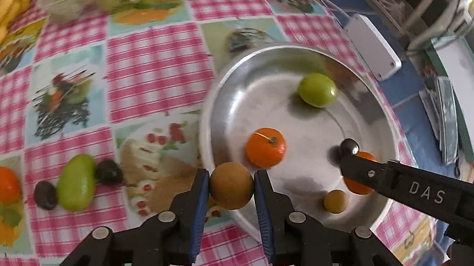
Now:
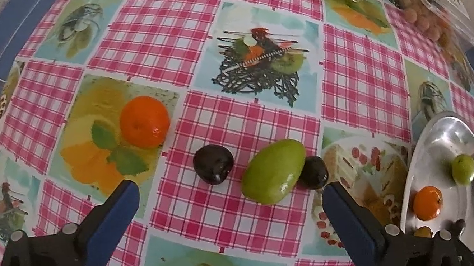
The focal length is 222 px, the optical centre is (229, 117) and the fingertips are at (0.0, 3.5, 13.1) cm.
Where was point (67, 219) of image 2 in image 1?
out of view
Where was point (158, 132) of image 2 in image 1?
[12, 189]
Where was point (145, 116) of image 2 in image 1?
[1, 182]
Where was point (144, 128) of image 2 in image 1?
[1, 189]
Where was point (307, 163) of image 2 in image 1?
[98, 167]
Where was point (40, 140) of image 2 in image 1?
out of view
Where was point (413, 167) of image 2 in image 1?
[209, 124]
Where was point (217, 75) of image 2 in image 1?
[37, 129]
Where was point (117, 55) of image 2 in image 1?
out of view
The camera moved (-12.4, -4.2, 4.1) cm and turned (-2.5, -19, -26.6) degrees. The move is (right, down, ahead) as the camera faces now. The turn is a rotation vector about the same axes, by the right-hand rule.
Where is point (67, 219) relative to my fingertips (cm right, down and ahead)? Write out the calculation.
Match in image 1: out of view, so can't triangulate
Depth by eye ~ 15.0 cm
Right of the camera ~ -15.2 cm
Down from the camera ~ 9.6 cm
From the fingertips = (right, down, depth) - fingertips = (-15.2, 9.6, 15.0) - (0.0, 3.5, 13.1) = (-15.2, 6.1, 1.9) cm
Is that point where the fingertips would close? no
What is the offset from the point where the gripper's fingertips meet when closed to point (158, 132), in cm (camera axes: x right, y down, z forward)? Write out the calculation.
Match in image 1: (12, 189)
Lens distortion: too large to triangulate
Depth by eye ~ 16.0 cm
Right of the camera ~ -5.3 cm
Down from the camera ~ 1.2 cm
From the fingertips = (right, down, depth) - fingertips = (-5.3, 1.2, 16.0) - (0.0, 3.5, 13.1) = (-5.3, -2.3, 2.9) cm
Is that point where the fingertips would close? no
